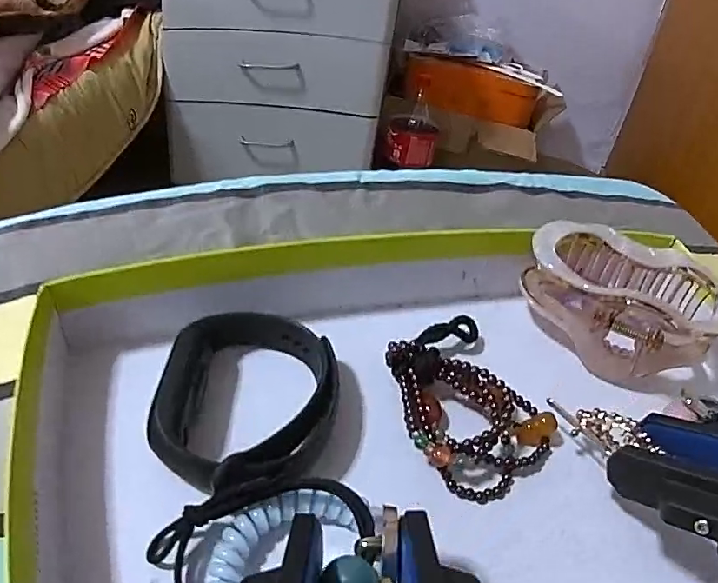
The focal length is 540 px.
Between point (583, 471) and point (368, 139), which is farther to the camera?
point (368, 139)

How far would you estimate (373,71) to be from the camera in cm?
84.0

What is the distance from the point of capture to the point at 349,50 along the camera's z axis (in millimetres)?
817

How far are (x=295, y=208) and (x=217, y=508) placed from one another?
0.518ft

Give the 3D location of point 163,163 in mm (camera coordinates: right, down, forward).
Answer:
(-393, -273, 1025)

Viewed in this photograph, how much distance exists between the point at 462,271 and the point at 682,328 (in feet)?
0.294

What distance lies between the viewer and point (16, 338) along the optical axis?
0.571 ft

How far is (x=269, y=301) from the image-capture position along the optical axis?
0.612 feet

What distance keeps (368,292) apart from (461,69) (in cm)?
99.0

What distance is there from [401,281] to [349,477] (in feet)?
0.262

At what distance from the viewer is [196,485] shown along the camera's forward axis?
138 millimetres

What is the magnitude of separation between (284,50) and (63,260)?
72.7cm

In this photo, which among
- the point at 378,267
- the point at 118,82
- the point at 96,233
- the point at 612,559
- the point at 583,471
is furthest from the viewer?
the point at 118,82

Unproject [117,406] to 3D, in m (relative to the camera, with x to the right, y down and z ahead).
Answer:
(-0.078, 0.035, 0.157)

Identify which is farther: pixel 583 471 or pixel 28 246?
pixel 28 246

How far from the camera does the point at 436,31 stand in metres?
1.138

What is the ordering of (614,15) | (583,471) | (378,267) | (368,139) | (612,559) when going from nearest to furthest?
1. (612,559)
2. (583,471)
3. (378,267)
4. (368,139)
5. (614,15)

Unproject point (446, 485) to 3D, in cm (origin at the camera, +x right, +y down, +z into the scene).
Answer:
(2.6, 5.7, 15.0)

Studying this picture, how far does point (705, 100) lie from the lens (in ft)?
2.745

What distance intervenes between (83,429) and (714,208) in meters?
0.979

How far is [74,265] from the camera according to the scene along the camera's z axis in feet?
0.677

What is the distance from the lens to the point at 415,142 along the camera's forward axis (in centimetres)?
101.5

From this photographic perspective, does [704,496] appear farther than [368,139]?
No
